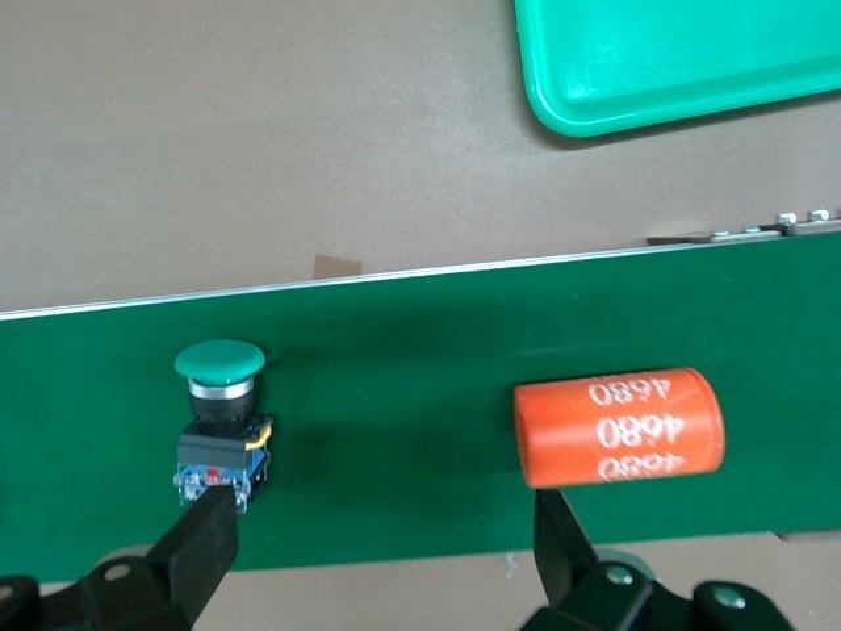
### What's the lateral misalignment of the green tray seen at (682, 78) relative to the jaws, in cm? Number only. Count right as positive.
15.9

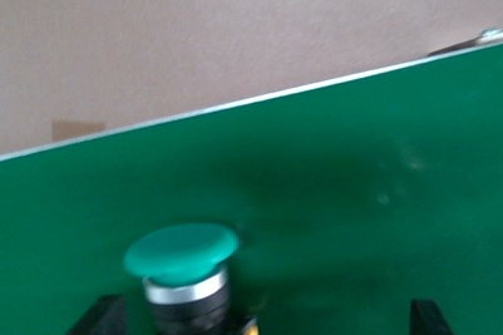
### What's the lateral misalignment of the green button seen at (185, 301) relative to the jaws, in cm? Number only. Count right as positive.
-3.1

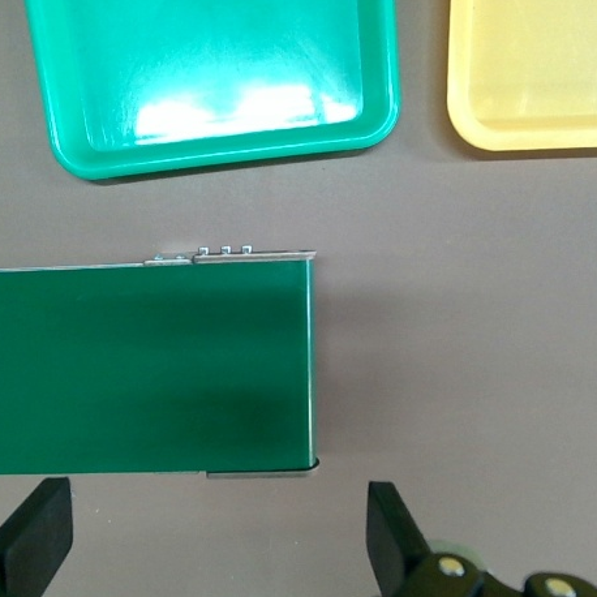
### What's the lateral misalignment of the green tray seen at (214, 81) relative to the jaws, in cm? Number only. Count right as positive.
-1.9

